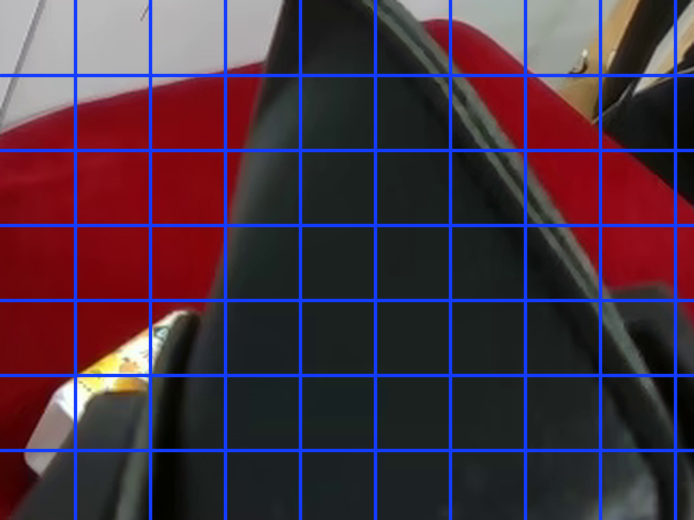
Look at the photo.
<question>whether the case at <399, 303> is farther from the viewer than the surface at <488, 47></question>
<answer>nope</answer>
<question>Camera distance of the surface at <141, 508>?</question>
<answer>0.09 m</answer>
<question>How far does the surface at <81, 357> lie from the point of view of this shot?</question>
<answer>0.55 m</answer>
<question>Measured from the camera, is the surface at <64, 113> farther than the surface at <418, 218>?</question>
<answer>yep</answer>
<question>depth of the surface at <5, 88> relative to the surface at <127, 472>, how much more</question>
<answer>0.45 m</answer>
